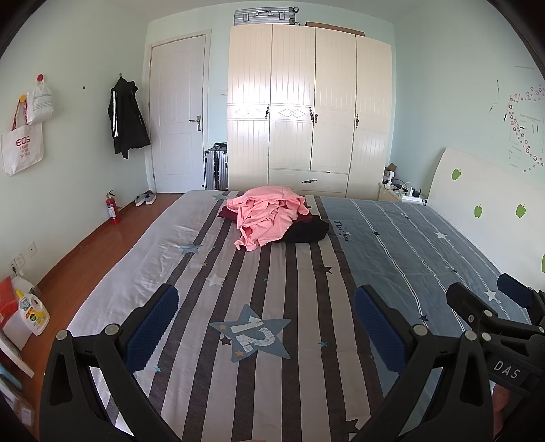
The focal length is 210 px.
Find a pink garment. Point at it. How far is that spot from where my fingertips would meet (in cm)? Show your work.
Where the fingertips would meet: at (265, 278), depth: about 13.1 cm
Pink garment: at (265, 210), depth: about 88.7 cm
Ahead = object depth - fingertip depth = 88.7 - 13.1 = 75.6 cm
Right of the fingertips: about -0.1 cm
Down from the fingertips: about -8.7 cm
Distance = sqrt(ahead^2 + right^2 + down^2) = sqrt(75.6^2 + (-0.1)^2 + (-8.7)^2) = 76.1 cm
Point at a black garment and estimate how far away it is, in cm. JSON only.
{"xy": [129, 132], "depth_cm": 177.9}
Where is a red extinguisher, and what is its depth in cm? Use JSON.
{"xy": [110, 201], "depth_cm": 175.3}
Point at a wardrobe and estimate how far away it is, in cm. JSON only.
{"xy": [309, 94], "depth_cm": 161.8}
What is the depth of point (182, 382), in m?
0.356
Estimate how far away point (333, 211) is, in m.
1.208
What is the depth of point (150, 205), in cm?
228.9
